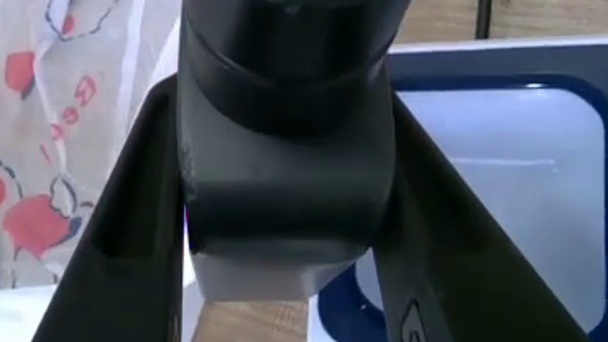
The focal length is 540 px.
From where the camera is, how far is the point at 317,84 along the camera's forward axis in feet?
0.22

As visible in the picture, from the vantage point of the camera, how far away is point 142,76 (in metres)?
0.28

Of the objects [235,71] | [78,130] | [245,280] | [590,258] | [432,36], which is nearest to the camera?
[235,71]

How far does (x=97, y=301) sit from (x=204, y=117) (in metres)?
0.03

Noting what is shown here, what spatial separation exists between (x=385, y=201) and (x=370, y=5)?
0.128 ft

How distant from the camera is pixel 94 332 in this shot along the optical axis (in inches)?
2.71

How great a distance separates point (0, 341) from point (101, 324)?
0.477 ft

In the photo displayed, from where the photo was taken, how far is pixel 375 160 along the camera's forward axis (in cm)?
8.4

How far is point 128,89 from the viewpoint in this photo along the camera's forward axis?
0.919 feet

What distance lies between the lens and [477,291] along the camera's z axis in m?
0.08

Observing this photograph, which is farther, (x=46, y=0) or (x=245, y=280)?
(x=46, y=0)

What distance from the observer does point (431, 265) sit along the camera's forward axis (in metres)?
0.08

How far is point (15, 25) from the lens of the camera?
28.8 cm

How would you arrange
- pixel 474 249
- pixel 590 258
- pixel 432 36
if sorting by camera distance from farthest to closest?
pixel 432 36 → pixel 590 258 → pixel 474 249

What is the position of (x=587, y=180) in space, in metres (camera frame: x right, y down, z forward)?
(0.070, 0.002, 0.147)

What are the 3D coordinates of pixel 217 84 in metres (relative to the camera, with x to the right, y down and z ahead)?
(-0.012, -0.012, 0.073)

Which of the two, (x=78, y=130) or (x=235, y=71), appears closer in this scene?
(x=235, y=71)

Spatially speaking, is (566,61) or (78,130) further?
(78,130)

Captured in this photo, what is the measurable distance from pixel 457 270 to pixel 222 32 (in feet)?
0.16

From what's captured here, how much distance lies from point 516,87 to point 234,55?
0.11 meters

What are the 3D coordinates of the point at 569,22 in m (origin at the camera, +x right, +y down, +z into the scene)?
(0.101, -0.058, 0.219)

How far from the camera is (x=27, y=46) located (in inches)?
11.57

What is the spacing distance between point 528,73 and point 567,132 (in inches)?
0.71
